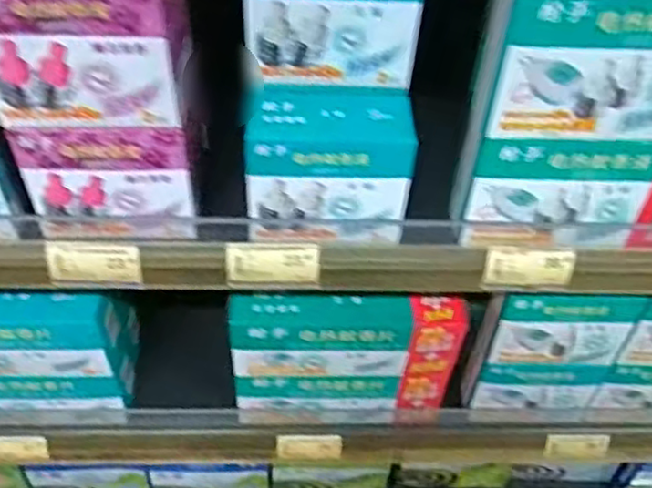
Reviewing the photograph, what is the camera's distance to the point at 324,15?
437 millimetres

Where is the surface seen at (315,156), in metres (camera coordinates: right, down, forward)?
(-0.007, -0.059, 0.454)

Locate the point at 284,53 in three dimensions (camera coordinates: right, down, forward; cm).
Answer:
(-2.8, -12.9, 45.8)

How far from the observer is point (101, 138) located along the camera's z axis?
44.3 centimetres

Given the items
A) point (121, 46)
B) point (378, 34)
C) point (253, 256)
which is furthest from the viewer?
point (253, 256)

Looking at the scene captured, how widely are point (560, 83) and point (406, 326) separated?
0.264 m

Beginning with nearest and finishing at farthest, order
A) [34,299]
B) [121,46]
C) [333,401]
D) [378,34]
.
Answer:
[121,46]
[378,34]
[34,299]
[333,401]

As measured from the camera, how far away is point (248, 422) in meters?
0.712

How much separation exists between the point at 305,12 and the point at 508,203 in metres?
0.194

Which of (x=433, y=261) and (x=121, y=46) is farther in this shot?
(x=433, y=261)

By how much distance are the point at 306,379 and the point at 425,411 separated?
0.139m

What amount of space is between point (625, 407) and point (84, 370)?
552 mm

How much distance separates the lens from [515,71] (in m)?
0.412

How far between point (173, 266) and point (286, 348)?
143 millimetres

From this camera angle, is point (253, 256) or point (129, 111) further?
point (253, 256)

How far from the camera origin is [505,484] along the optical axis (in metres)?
0.892

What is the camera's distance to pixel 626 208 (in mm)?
495

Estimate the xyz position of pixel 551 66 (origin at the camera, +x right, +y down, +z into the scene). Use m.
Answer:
(0.136, -0.107, 0.410)

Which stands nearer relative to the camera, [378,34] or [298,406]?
[378,34]

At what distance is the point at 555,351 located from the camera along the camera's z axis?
63.6cm

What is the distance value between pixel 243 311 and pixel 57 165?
21.7 cm

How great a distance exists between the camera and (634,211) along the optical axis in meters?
0.496

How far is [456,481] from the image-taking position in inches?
34.80
